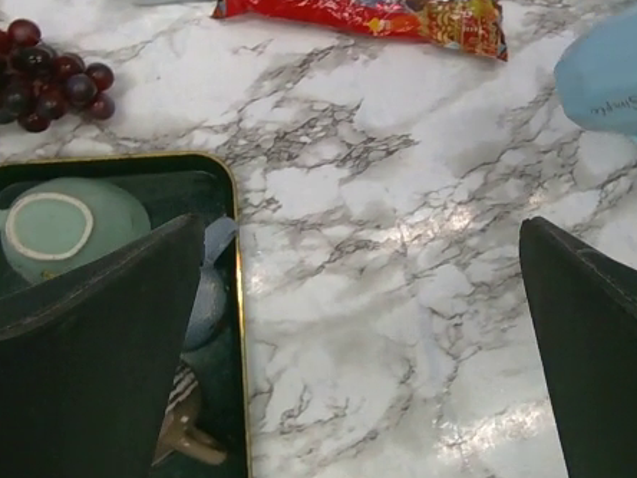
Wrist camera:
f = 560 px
<question>Would you disagree or agree with calling it a mistake to say the green mug at <69, 221> is left of the gripper from the camera's view?</question>
<answer>disagree</answer>
<question>Suppose the arm on whichever side of the frame is closer handles the green mug at <69, 221>. Is that the left-side arm?</question>
<answer>yes</answer>
